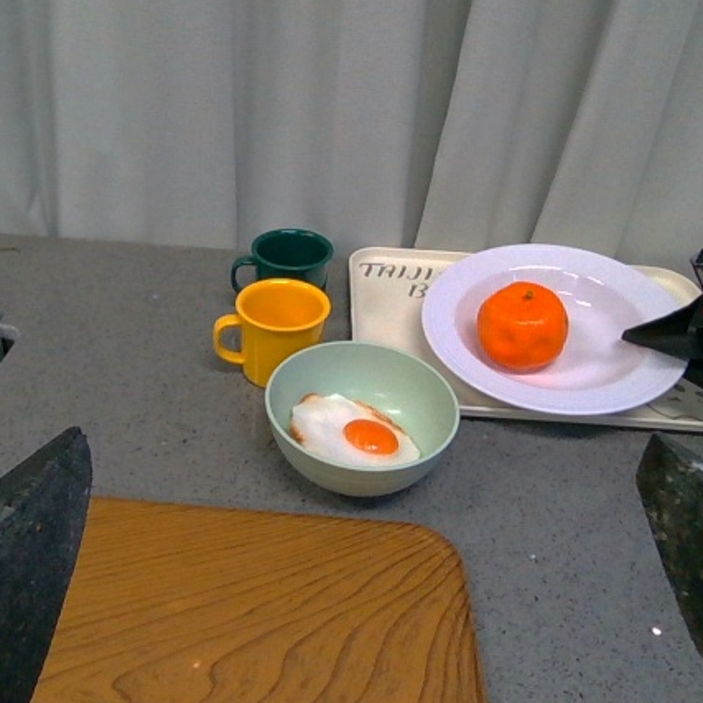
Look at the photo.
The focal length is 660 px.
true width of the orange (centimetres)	7.4
